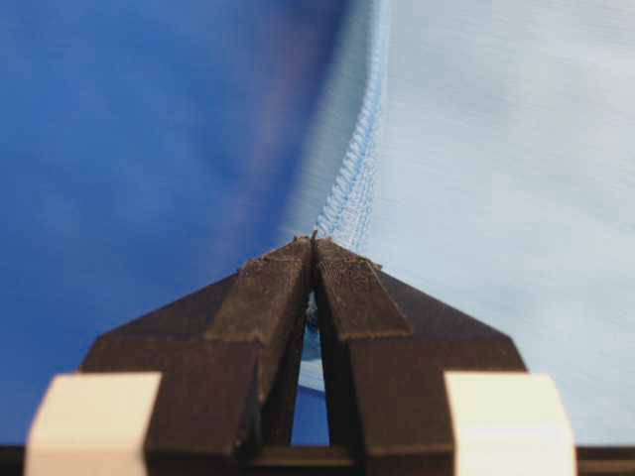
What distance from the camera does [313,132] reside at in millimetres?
247

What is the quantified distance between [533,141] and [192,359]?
7.54 inches

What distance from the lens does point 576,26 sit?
0.247 meters

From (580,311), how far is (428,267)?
53mm

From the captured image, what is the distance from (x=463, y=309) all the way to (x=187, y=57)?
0.152 metres

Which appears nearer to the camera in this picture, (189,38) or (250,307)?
(250,307)

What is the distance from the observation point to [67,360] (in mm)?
230

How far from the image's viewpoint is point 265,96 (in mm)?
255

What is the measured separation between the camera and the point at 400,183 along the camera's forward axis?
23.8cm

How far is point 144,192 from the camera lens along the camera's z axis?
0.247 m

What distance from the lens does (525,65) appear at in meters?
0.245

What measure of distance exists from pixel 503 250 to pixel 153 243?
12.9cm

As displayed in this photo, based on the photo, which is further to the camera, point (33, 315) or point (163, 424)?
point (33, 315)

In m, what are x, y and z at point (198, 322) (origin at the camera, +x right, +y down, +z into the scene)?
(-0.016, 0.014, 0.097)

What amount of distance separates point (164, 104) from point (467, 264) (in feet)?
0.447

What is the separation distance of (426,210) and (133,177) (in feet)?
0.375

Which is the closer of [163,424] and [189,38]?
[163,424]

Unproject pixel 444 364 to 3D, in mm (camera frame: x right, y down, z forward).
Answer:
(17, 16, 77)

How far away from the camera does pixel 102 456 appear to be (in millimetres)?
62

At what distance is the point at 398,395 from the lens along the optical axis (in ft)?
0.238

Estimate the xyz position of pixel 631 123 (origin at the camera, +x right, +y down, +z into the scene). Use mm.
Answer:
(119, -41, 230)

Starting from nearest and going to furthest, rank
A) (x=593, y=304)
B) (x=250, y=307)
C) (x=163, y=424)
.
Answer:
(x=163, y=424) < (x=250, y=307) < (x=593, y=304)

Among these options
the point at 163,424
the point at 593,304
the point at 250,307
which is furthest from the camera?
the point at 593,304
